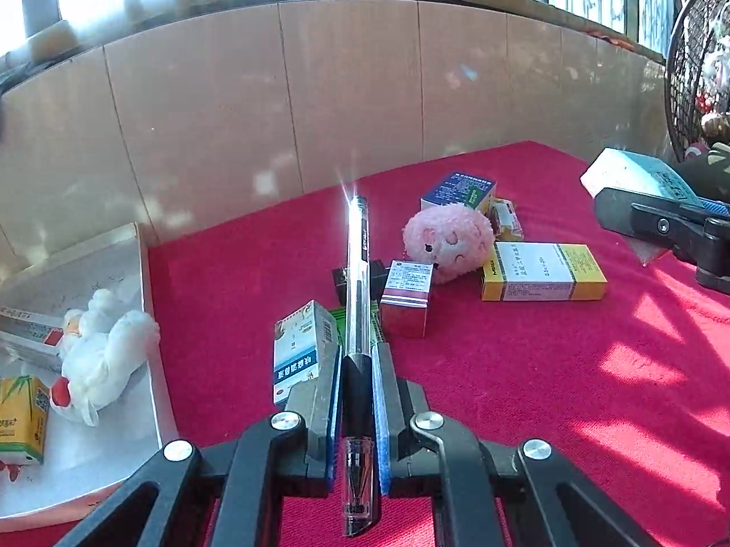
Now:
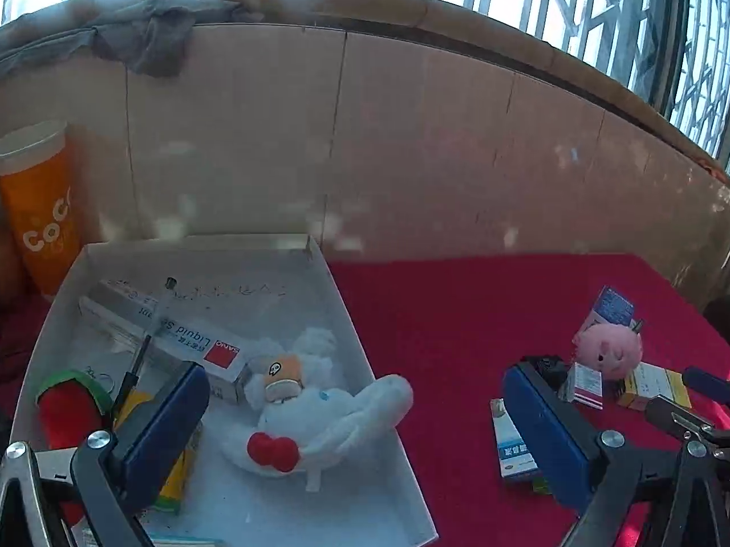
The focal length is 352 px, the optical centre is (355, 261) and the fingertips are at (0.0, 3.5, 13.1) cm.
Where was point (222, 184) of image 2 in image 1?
[58, 205]
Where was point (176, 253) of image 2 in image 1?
[45, 272]
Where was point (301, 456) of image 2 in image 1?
[70, 391]
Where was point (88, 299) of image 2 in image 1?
out of view
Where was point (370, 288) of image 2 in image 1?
[202, 250]
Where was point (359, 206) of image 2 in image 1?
[167, 181]
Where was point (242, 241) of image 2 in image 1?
[87, 246]
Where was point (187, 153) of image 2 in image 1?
[27, 192]
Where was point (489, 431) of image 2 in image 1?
[271, 354]
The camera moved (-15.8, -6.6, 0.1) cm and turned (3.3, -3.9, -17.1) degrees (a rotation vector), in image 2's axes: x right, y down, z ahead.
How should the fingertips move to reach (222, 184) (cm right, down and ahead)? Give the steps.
Match in image 1: (58, 205)
Lens distortion: too large to triangulate
Depth by eye ≈ 31.3 cm
Right of the camera ≈ -12.6 cm
Down from the camera ≈ -7.3 cm
From the fingertips = (right, down, depth) - fingertips = (-12.6, -7.3, 31.3) - (0.0, 3.5, 13.1) = (-12.6, -10.8, 18.2) cm
Would closing now pinch that exact spot? no
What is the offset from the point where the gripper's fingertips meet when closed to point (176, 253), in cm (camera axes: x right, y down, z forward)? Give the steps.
Match in image 1: (45, 272)
Lens distortion: too large to triangulate
Depth by eye ≈ 32.0 cm
Right of the camera ≈ -17.9 cm
Down from the camera ≈ -0.9 cm
From the fingertips = (right, down, depth) - fingertips = (-17.9, -0.9, 32.0) - (0.0, 3.5, 13.1) = (-17.9, -4.4, 18.9) cm
Would closing now pinch that exact spot? no
